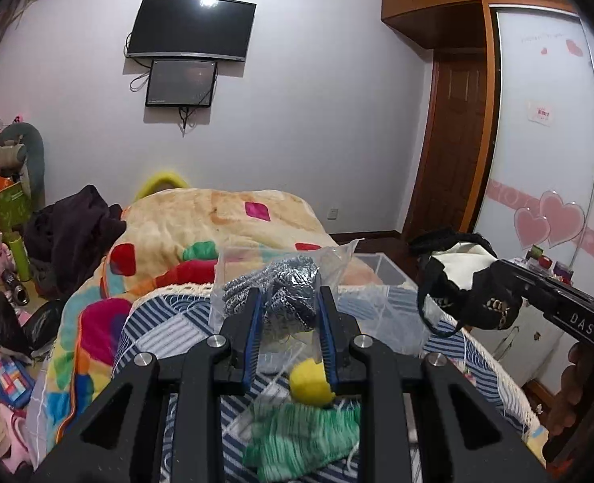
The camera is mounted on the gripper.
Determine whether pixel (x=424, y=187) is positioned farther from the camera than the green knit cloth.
yes

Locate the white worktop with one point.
I can't find the white worktop in this picture.

